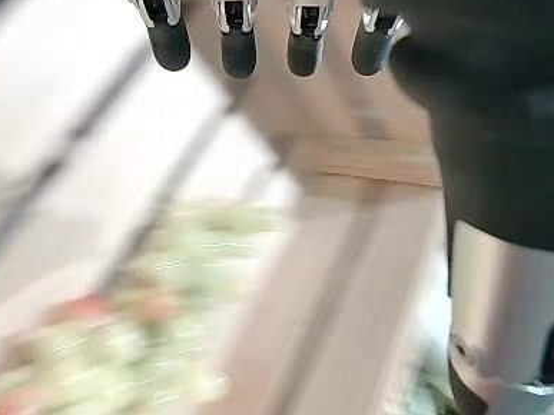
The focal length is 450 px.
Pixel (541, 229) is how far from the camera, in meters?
Looks like 0.06 m.

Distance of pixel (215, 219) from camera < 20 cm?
no

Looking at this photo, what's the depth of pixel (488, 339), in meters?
Maybe 0.10 m.

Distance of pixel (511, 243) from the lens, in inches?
It's about 3 in away.

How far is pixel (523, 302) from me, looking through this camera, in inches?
It's roughly 3 in from the lens.

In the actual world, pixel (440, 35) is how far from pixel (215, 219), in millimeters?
Around 282 mm, point to point.

